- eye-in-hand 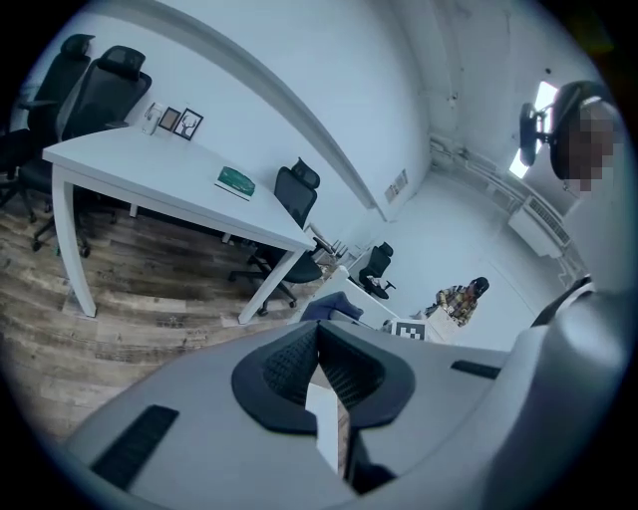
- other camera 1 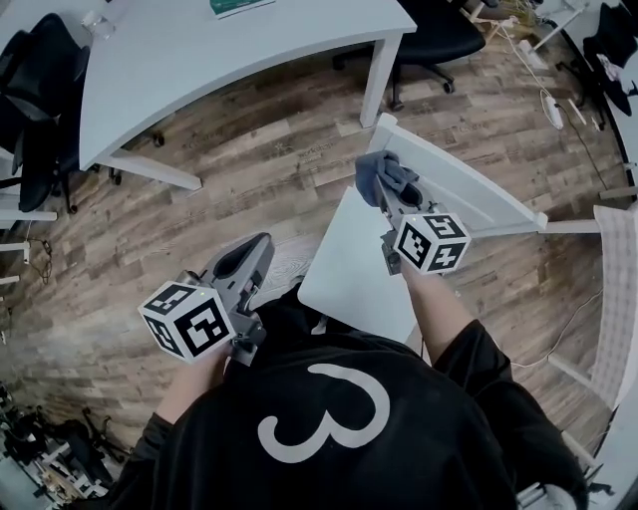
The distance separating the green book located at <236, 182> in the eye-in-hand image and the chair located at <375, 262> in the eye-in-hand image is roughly 2.50m.
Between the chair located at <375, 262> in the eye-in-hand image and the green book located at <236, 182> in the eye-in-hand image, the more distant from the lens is the chair.
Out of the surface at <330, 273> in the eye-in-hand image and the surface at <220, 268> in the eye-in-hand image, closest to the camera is the surface at <220, 268> in the eye-in-hand image.
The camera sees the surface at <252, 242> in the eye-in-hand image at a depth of 1.70m.
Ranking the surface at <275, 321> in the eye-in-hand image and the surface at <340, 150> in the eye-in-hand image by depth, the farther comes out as the surface at <340, 150> in the eye-in-hand image.
